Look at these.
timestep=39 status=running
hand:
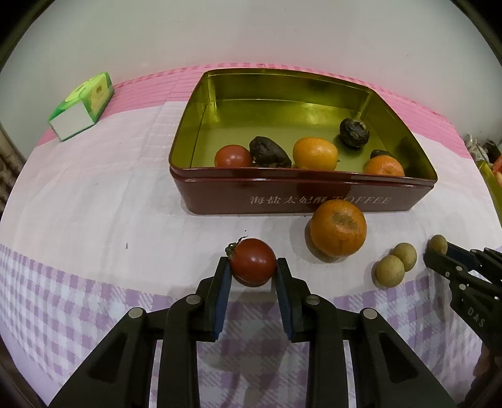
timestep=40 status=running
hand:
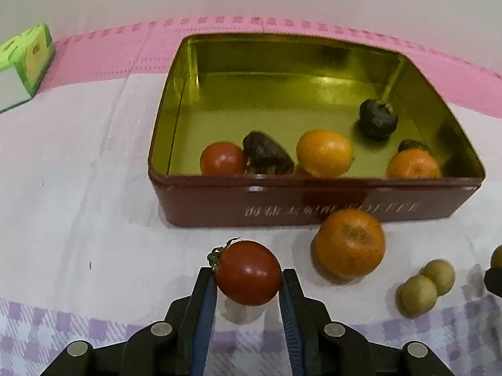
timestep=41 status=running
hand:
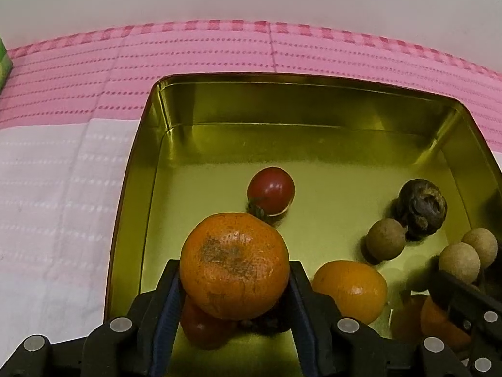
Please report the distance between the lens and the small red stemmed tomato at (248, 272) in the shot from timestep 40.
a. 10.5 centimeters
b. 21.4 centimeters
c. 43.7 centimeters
a

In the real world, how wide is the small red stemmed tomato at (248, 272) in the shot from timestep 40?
2.6 centimeters.

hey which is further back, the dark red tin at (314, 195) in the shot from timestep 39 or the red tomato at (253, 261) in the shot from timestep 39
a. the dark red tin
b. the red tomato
a

